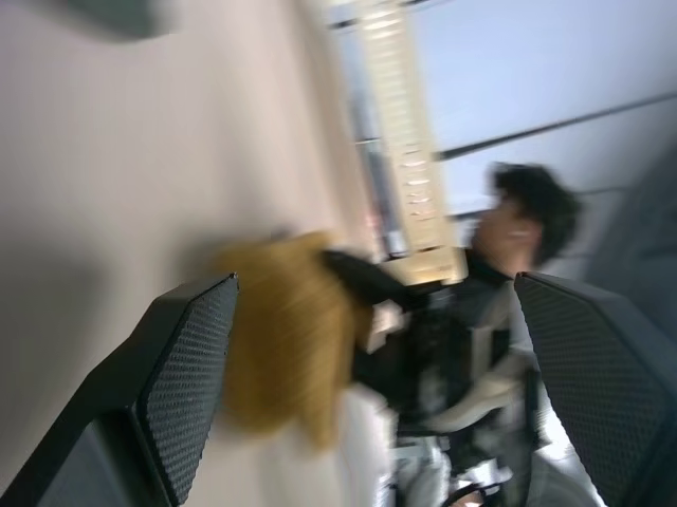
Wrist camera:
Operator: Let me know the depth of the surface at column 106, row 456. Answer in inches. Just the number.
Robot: 2.2
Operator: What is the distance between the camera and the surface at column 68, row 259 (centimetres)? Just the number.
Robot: 8.7
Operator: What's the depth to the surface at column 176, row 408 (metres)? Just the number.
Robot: 0.066
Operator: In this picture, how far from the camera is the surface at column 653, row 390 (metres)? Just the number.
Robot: 0.058
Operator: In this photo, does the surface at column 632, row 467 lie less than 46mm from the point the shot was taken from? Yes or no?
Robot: no
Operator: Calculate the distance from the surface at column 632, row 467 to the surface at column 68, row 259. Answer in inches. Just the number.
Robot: 4.3
